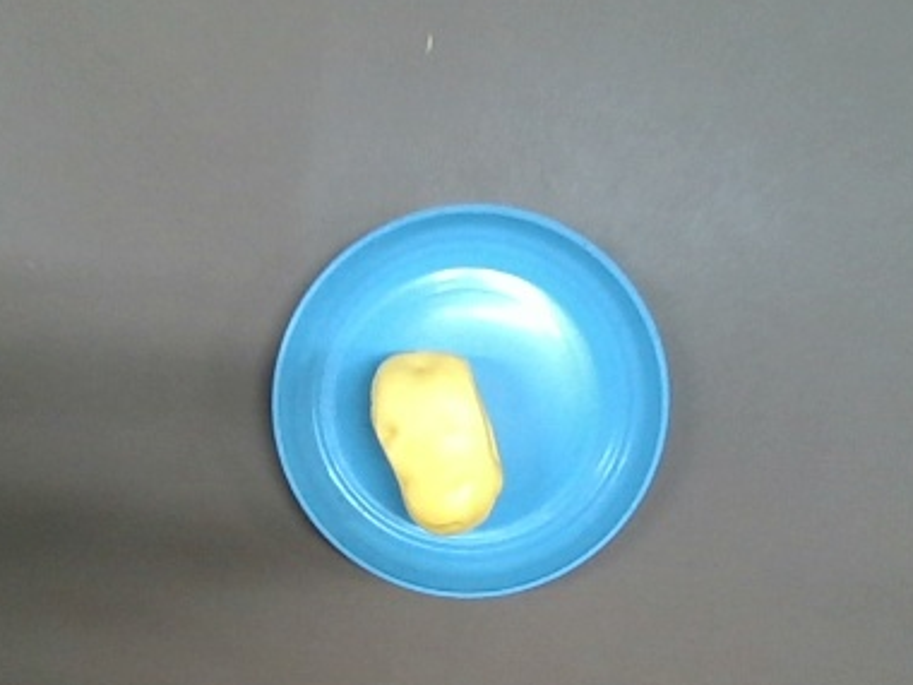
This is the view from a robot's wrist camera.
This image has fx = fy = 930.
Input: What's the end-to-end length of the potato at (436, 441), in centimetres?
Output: 8.9 centimetres
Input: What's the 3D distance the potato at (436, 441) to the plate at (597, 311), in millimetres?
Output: 103 millimetres
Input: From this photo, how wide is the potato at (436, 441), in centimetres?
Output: 5.0 centimetres
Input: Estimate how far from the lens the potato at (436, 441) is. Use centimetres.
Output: 43.6 centimetres
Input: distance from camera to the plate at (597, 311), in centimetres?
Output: 45.5 centimetres
